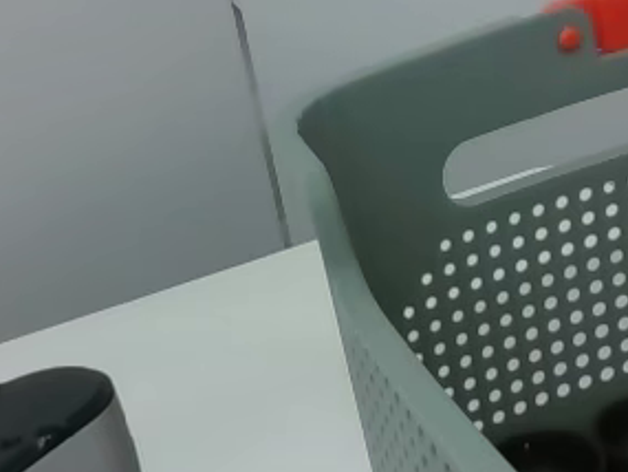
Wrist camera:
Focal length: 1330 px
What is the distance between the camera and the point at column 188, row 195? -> 85 cm, roughly.
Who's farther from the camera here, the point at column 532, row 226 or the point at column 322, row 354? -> The point at column 322, row 354 is further away.
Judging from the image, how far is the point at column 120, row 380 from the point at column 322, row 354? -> Looks like 11 cm.
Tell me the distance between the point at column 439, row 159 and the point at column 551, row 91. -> Around 5 cm, point to point.
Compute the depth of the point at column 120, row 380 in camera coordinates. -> 69 cm or so.
